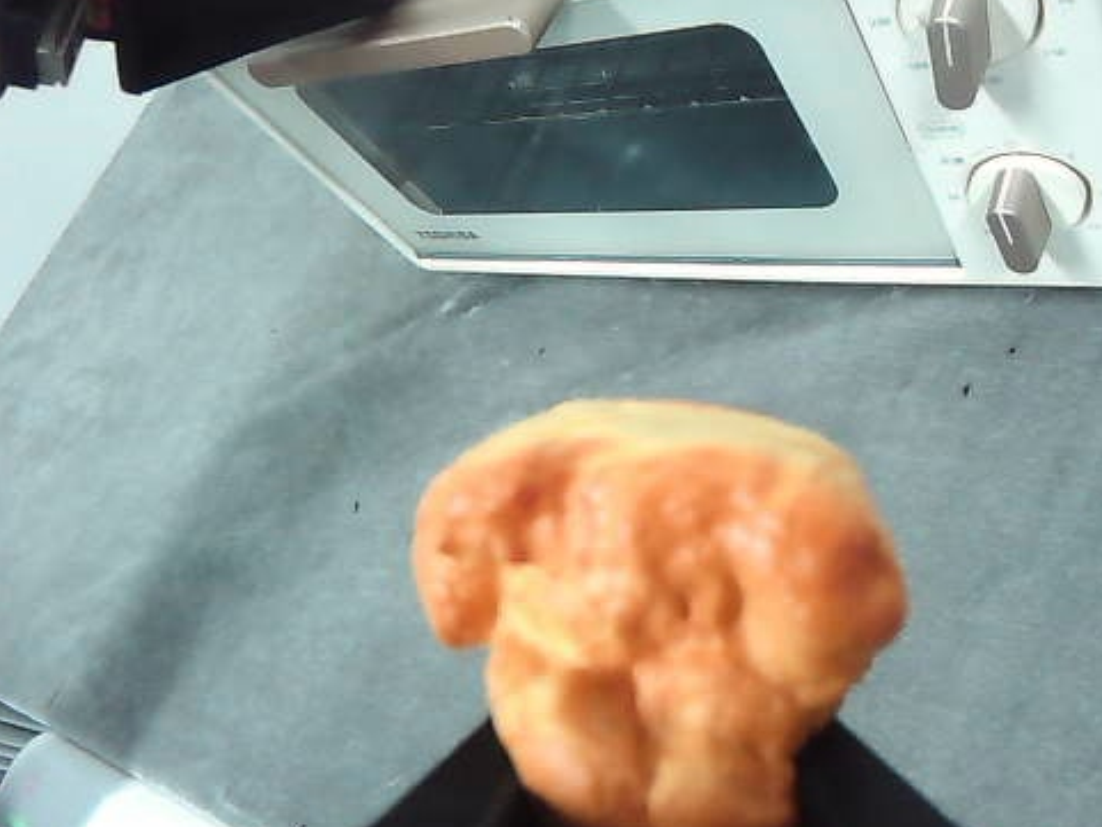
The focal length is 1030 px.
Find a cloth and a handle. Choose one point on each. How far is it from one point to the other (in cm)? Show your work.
Cloth: at (1096, 502), depth ≈ 34.8 cm
Handle: at (420, 26), depth ≈ 32.8 cm
Difference across the image ≈ 26.9 cm
Depth difference = 34.8 - 32.8 = 2.0 cm
Total distance = √(difference across the image² + depth difference²) = √(26.9² + 2.0²) = 27.0 cm
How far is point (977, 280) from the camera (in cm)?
37.6
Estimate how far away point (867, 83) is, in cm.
30.9
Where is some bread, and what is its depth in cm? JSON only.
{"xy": [660, 619], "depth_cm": 8.7}
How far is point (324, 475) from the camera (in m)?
0.55
